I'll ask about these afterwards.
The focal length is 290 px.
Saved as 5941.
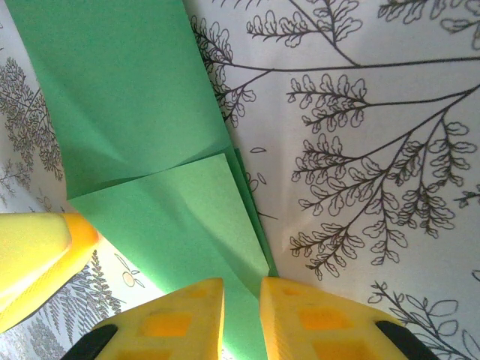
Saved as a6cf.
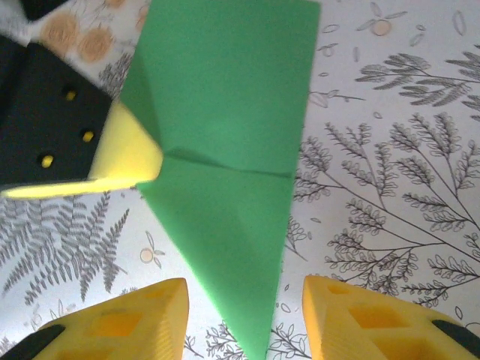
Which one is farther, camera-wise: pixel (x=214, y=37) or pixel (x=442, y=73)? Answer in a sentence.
The farther one is pixel (x=214, y=37).
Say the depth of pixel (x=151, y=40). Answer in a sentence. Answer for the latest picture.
It's roughly 19.1 centimetres from the lens.
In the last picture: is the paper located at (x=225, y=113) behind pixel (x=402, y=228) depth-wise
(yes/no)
Yes.
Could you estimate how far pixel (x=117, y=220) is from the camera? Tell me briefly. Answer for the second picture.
Looks like 17.9 centimetres.
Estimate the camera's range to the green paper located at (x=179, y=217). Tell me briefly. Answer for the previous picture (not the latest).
Roughly 10.4 centimetres from the viewpoint.
